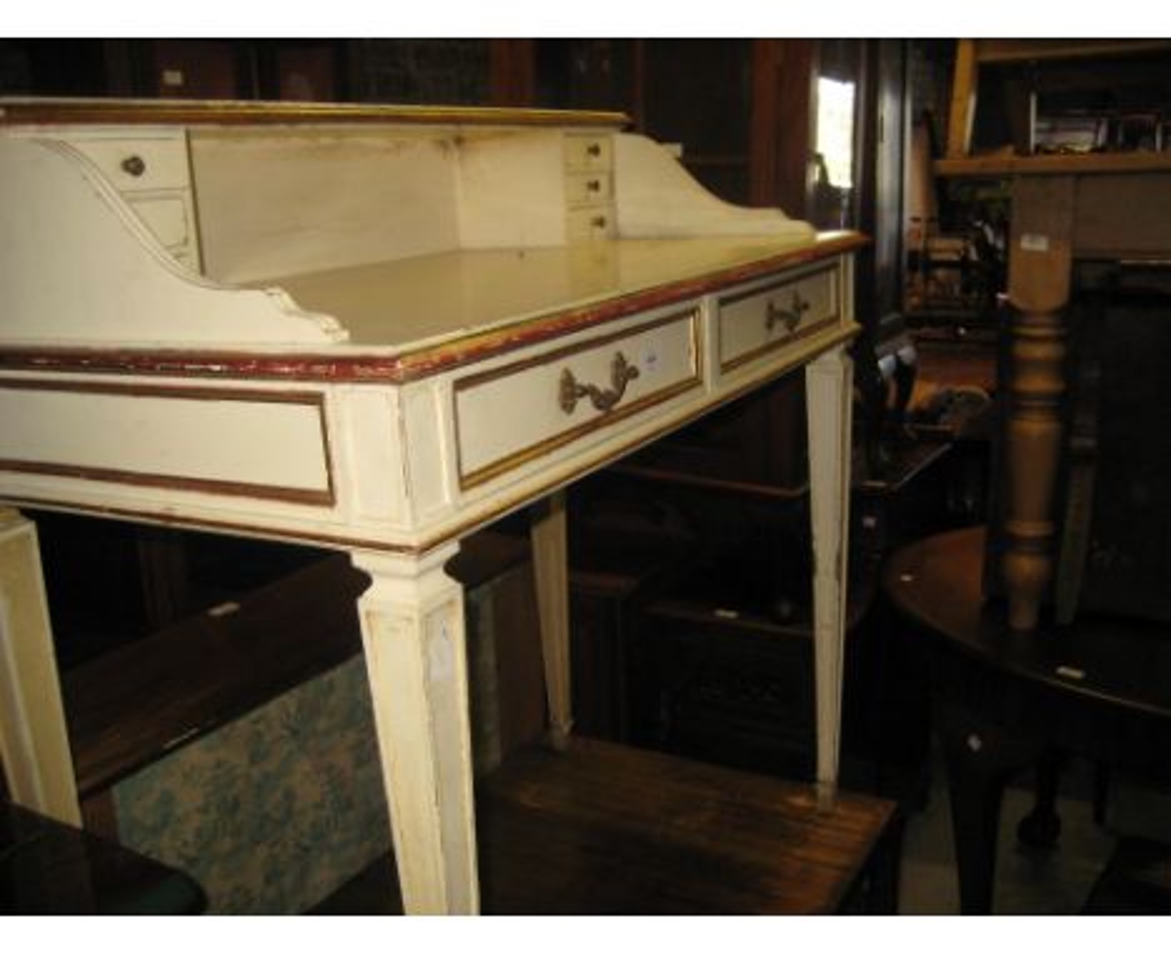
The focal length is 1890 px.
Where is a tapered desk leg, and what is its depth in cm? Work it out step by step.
Location: (831, 539)
Edge pixels: (826, 784), (836, 349)
Size in the image = √((836 − 826)² + (784 − 349)²) = 435 px
Actual size ≈ 64.7 cm
Distance = focal length × actual size / size in the image = 1890 × 64.7 / 435 = 281.1 cm
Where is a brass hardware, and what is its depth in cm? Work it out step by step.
Location: (594, 391)
Edge pixels: (561, 401), (636, 371)
Size in the image = √((636 − 561)² + (401 − 371)²) = 81 px
Actual size ≈ 8.7 cm
Distance = focal length × actual size / size in the image = 1890 × 8.7 / 81 = 203.0 cm
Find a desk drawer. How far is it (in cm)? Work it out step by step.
Location: (571, 394)
Edge pixels: (456, 444), (699, 339)
Size in the image = √((699 − 456)² + (444 − 339)²) = 265 px
Actual size ≈ 27.2 cm
Distance = focal length × actual size / size in the image = 1890 × 27.2 / 265 = 194.0 cm
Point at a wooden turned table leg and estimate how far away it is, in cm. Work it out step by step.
Location: (1037, 389)
Edge pixels: (1022, 629), (1047, 178)
Size in the image = √((1047 − 1022)² + (629 − 178)²) = 452 px
Actual size ≈ 58.4 cm
Distance = focal length × actual size / size in the image = 1890 × 58.4 / 452 = 244.2 cm
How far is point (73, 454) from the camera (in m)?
1.905
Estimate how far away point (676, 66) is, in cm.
368.4
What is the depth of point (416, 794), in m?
1.807
